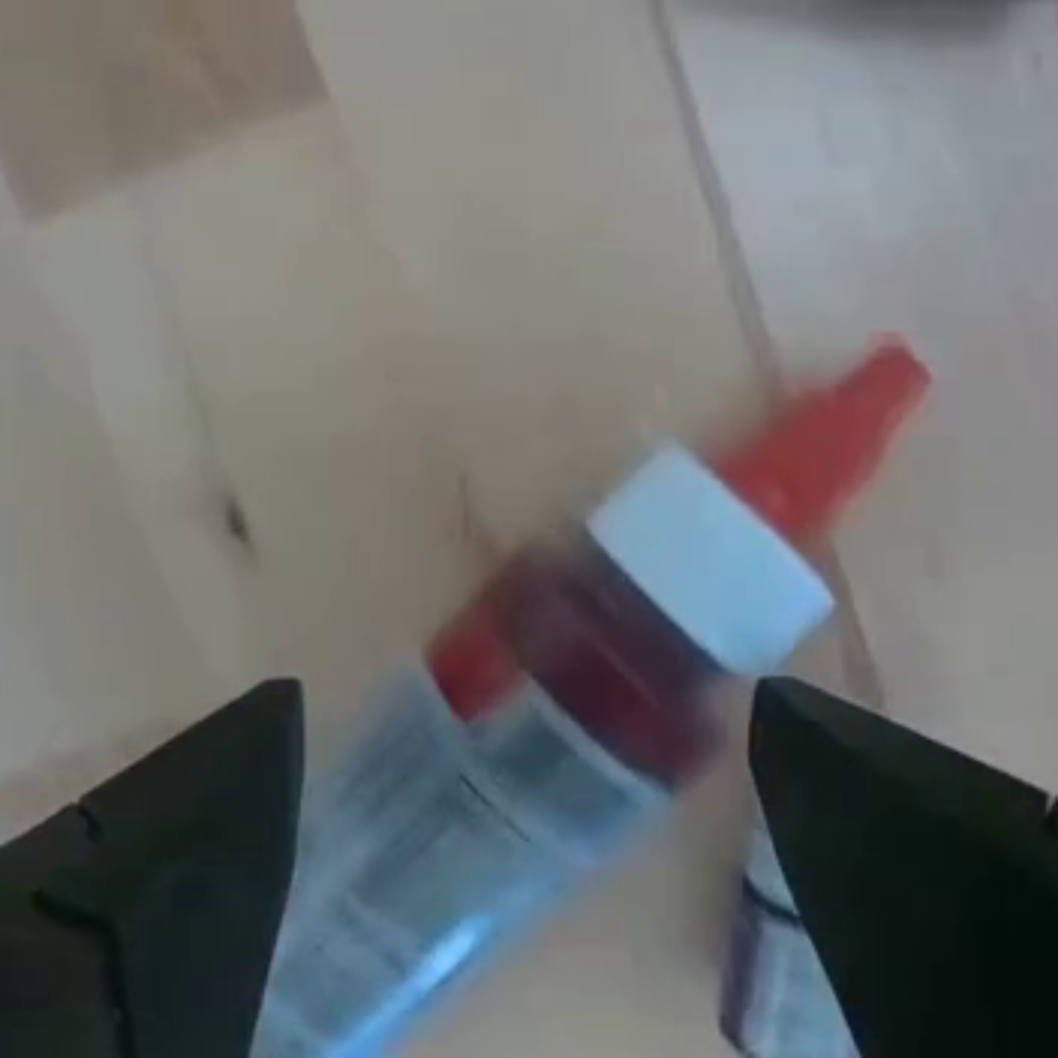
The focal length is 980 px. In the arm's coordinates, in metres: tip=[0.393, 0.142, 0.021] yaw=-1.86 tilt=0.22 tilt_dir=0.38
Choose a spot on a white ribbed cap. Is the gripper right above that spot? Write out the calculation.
White ribbed cap: pixel (689, 542)
Where the gripper would land: (530, 713)
Gap right in the image ≈ 0.016 m
Gap up in the image ≈ 0.019 m
Image right, in the arm's axes = (cos(yaw), sin(yaw)) = (cos(-1.86), sin(-1.86)) = (-0.285, -0.958)
Image up, in the arm's axes = (-sin(yaw), cos(yaw)) = (0.958, -0.285)
Move = gap right × image right + gap up × image up = 0.016 × (-0.285, -0.958) + 0.019 × (0.958, -0.285) = (0.014, -0.021) m
Goal = tip + move = (0.393, 0.142) + (0.014, -0.021) = (0.407, 0.121) m
Distance to move = √(0.014² + (-0.021)²) = 0.025 m
Lined up (within 0.02 m)? 0.025 ≥ 0.02, so no
